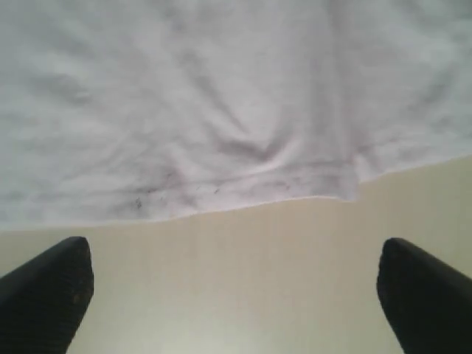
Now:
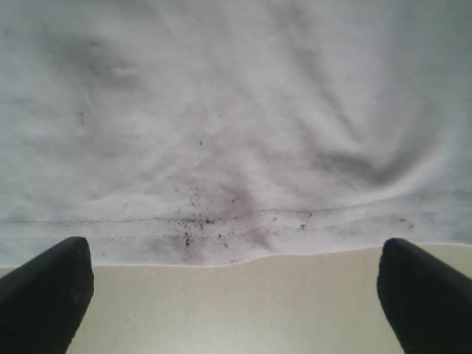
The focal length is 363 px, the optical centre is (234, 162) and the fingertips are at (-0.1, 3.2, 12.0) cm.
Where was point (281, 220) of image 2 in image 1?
[202, 187]
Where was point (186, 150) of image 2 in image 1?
[131, 144]
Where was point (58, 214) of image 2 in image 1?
[43, 190]
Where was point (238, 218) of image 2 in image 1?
[172, 187]
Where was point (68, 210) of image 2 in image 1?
[50, 187]
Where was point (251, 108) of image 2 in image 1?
[172, 115]
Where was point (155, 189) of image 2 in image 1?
[112, 171]
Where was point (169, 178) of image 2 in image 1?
[121, 163]
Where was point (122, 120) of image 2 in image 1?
[83, 126]
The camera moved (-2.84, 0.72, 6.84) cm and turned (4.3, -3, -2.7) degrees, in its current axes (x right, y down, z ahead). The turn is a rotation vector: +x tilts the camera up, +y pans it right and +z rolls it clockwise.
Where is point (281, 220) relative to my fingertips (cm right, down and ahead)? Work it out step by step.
Match in image 1: (202, 187)
Lens distortion: small
Corrected for the turn = (202, 187) rotated by (-4.3, 3, 2.7) degrees = (219, 213)
Parallax in x = 219 - 281 = -62 px
Pixels from centre = 219 - 234 = -15 px
Depth = (focal length * move right - pixels from centre * move ahead) / parallax = (363 * (-2.84) - (-15) * 6.84) / (-62) = (-1030.92 - (-102.6)) / (-62) = -928.32 / (-62) = 15.0 cm
Right of the camera = (x - centre x) * depth / focal length = (281 - 234) * 15.0 / 363 = 1.9 cm
Down from the camera = (y - centre y) * depth / focal length = (220 - 162) * 15.0 / 363 = 2.4 cm
Offset = (right, down, depth) - fingertips = (1.9, 2.4, 15.0) - (-0.1, 3.2, 12.0) = (2.0, -0.8, 3.0) cm
Between the fingers? no
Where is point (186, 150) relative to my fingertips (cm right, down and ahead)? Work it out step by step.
Match in image 1: (131, 144)
Lens distortion: small
Corrected for the turn = (131, 144) rotated by (-4.3, 3, 2.7) degrees = (152, 167)
Parallax in x = 152 - 186 = -34 px
Pixels from centre = 152 - 234 = -82 px
Depth = (focal length * move right - pixels from centre * move ahead) / parallax = (363 * (-2.84) - (-82) * 6.84) / (-34) = (-1030.92 - (-560.88)) / (-34) = -470.04 / (-34) = 13.8 cm
Right of the camera = (x - centre x) * depth / focal length = (186 - 234) * 13.8 / 363 = -1.8 cm
Down from the camera = (y - centre y) * depth / focal length = (150 - 162) * 13.8 / 363 = -0.5 cm
Offset = (right, down, depth) - fingertips = (-1.8, -0.5, 13.8) - (-0.1, 3.2, 12.0) = (-1.7, -3.7, 1.8) cm
Between the fingers? no
